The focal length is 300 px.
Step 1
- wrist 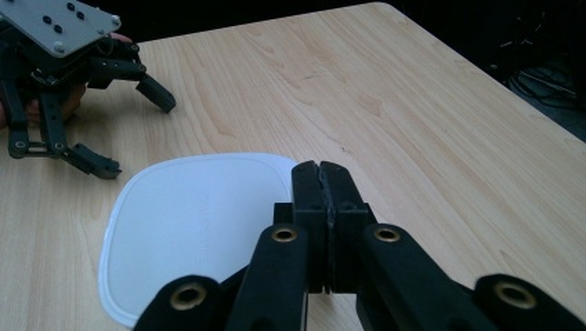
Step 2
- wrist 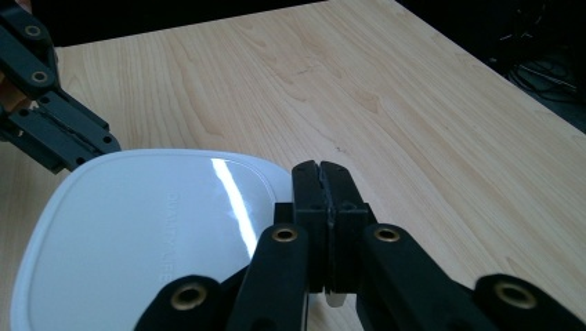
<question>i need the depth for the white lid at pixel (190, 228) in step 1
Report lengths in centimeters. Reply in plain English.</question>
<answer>The camera is 23.3cm from the white lid at pixel (190, 228) in step 1.</answer>
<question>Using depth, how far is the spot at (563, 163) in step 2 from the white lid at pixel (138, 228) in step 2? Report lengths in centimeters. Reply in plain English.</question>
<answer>Best guess: 36.1cm.</answer>
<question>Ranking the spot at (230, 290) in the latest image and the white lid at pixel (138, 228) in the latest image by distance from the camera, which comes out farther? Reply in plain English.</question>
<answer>The farther one is the white lid at pixel (138, 228) in the latest image.</answer>
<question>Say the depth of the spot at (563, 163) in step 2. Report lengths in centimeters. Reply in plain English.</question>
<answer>The depth is 28.4cm.</answer>
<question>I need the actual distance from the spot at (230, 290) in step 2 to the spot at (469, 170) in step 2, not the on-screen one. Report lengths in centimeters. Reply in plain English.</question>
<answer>Best guess: 27.7cm.</answer>
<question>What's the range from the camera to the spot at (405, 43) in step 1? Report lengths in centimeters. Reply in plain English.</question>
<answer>I'd estimate 43.7cm.</answer>
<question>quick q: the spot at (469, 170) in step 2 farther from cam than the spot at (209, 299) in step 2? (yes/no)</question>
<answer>yes</answer>
